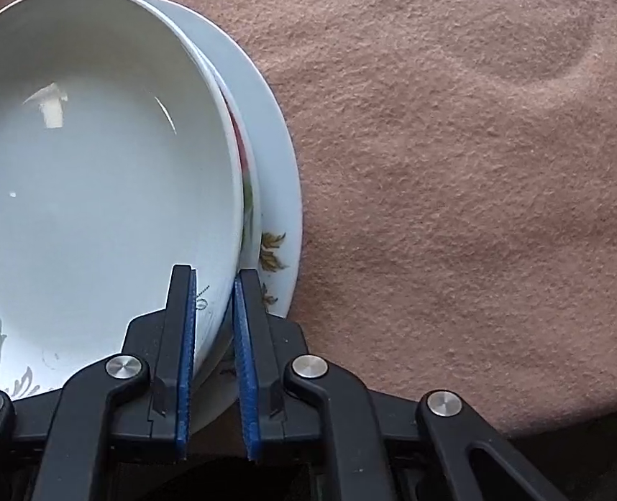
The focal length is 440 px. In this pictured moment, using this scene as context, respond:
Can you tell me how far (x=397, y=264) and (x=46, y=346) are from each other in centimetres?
14.9

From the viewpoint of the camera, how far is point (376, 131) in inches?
6.52

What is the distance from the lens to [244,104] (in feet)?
0.467

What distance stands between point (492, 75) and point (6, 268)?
0.755 feet

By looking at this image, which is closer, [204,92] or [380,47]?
[204,92]

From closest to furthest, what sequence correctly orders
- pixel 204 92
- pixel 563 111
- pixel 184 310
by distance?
pixel 184 310
pixel 204 92
pixel 563 111

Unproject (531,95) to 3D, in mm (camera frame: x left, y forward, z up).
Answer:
(-93, 155, 55)

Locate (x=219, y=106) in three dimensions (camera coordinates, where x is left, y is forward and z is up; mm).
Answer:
(25, 122, 42)

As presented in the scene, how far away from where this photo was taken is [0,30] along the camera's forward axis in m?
0.139

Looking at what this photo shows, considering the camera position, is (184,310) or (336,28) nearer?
(184,310)

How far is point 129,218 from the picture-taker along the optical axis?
15.9cm

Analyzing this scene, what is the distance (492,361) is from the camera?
161mm

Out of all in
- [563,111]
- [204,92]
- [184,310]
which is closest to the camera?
[184,310]

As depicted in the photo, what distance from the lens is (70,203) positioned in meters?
0.167

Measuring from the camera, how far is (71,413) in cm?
6.5

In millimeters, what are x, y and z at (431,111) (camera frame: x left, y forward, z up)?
(-49, 162, 51)

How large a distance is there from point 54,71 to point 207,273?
0.116 meters

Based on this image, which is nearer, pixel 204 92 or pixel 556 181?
pixel 204 92

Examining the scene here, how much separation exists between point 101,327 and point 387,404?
0.397 ft

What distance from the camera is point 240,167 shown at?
0.393 feet

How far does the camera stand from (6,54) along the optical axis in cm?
14.9

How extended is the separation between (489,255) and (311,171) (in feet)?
0.253

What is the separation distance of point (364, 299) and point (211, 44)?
0.110 meters
